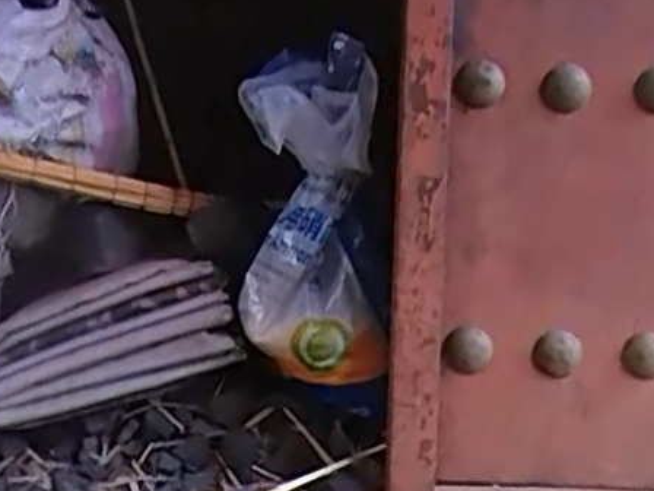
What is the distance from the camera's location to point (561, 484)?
1219mm

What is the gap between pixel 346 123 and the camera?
131.6 centimetres

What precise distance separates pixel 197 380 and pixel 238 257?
0.702ft

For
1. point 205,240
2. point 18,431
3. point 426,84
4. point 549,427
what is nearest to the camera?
point 426,84

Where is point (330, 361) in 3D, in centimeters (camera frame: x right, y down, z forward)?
(0.5, 17.3, 136.2)

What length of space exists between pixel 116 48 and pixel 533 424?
95.7 centimetres

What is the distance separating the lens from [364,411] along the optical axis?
52.93 inches

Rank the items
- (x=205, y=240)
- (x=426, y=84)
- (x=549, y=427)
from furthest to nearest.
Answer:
(x=205, y=240)
(x=549, y=427)
(x=426, y=84)

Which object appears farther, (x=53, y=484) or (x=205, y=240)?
(x=205, y=240)

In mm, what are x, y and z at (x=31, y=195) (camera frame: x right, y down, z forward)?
(-483, -82, 1499)

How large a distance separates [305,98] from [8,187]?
0.48m

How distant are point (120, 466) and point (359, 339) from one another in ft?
1.31

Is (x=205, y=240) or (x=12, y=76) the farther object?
(x=205, y=240)

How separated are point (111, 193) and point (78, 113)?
144 millimetres

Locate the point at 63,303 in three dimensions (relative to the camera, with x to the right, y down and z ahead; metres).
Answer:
(-0.414, 0.091, 1.440)

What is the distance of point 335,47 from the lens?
141.1cm

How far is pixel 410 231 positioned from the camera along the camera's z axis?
1174 mm

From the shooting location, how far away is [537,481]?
1230 mm

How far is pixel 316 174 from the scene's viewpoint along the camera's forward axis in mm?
1435

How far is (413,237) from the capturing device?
1163 mm

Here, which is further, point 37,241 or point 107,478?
point 37,241

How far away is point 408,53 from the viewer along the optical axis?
3.728 feet
